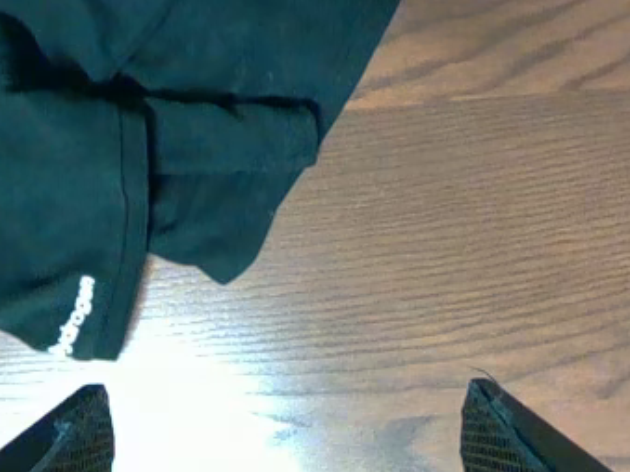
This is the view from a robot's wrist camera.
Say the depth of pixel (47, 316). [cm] 33.0 centimetres.
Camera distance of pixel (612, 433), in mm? 362 millimetres.
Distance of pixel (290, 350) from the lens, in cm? 35.0 centimetres.
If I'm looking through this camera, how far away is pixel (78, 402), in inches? 3.3 inches.
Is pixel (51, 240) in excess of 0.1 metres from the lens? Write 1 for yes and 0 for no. 1
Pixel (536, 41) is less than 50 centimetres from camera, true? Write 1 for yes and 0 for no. 1
